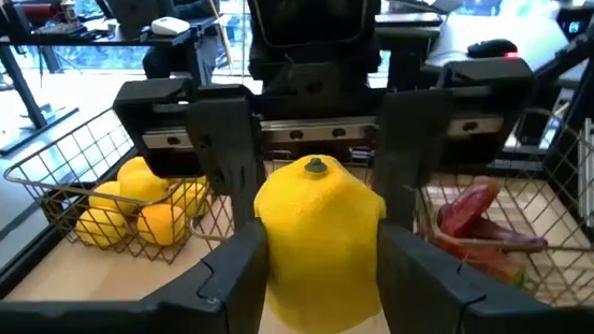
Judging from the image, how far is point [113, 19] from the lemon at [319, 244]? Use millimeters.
2551 millimeters
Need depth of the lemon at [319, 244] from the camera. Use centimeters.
9.4 centimeters
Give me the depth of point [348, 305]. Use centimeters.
10.2 centimeters
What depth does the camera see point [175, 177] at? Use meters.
0.186 meters
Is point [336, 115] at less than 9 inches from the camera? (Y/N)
Y
